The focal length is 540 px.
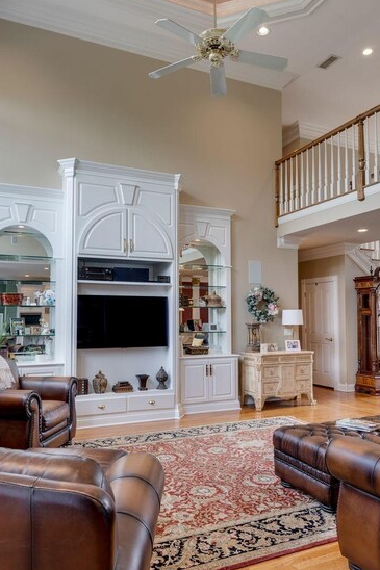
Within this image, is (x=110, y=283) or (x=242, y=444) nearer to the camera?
(x=242, y=444)

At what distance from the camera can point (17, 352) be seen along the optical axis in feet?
21.3

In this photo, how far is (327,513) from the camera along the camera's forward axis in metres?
3.83

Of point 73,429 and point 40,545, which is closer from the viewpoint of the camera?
point 40,545

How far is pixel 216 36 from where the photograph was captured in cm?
425

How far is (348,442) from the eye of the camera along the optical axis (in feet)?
9.49

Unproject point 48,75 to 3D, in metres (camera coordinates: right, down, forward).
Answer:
(-1.85, -2.74, 6.81)

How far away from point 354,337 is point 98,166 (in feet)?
18.5

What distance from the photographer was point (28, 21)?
666cm

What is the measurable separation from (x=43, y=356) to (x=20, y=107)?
3.07 m

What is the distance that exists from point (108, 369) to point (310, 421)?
259cm

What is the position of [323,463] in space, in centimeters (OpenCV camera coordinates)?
(93, 121, 386)

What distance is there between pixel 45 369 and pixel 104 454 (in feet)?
12.3

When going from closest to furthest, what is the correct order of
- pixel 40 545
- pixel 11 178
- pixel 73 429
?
pixel 40 545 < pixel 73 429 < pixel 11 178

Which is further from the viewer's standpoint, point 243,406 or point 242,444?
point 243,406

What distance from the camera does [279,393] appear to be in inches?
307

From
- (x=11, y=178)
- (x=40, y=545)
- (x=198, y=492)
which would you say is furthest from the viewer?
(x=11, y=178)

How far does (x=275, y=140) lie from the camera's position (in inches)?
332

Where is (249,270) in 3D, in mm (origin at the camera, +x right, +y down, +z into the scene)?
(909, -234, 8138)

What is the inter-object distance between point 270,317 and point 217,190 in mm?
2041

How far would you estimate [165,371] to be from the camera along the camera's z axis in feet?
23.7

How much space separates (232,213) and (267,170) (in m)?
1.06

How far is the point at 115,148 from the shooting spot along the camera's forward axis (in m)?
7.19
